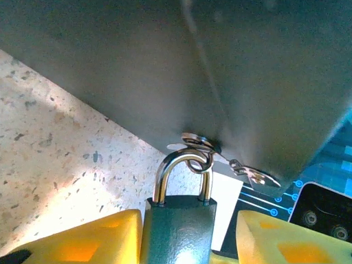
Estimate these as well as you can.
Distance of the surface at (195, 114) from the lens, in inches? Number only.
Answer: 2.7
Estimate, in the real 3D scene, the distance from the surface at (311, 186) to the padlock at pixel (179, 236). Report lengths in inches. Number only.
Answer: 4.4
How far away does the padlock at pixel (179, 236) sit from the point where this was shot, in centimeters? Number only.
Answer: 8.4
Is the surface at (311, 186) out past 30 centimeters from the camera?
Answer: nope
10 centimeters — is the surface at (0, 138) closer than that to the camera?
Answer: yep
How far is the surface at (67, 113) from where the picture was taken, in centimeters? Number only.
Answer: 9.2
